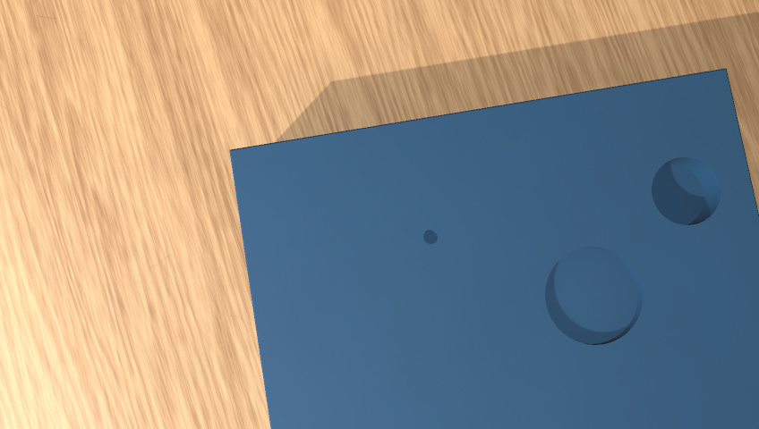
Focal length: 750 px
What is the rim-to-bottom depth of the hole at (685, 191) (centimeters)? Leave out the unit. 1.3
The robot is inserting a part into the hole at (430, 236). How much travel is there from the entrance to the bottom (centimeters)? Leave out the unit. 0.4
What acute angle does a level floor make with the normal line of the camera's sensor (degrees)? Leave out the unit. 84
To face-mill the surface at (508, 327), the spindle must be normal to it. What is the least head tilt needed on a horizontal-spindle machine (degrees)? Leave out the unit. 90
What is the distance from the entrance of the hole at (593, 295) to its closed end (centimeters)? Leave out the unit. 0.5
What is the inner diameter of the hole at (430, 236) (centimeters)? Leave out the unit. 0.5
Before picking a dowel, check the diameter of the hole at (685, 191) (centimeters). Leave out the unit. 2.3
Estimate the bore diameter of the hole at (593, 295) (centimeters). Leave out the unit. 3.2
